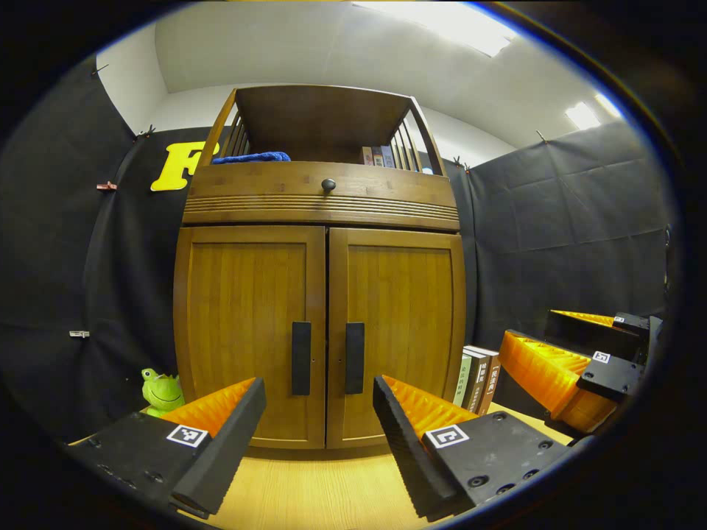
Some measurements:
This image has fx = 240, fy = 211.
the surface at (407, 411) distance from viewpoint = 3.8 in.
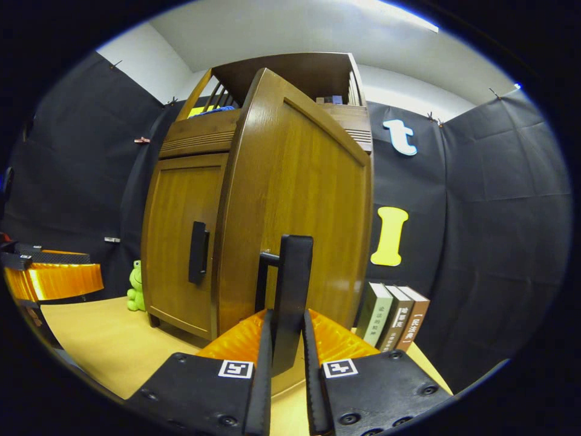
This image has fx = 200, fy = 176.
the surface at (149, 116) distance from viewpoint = 36.7 in.
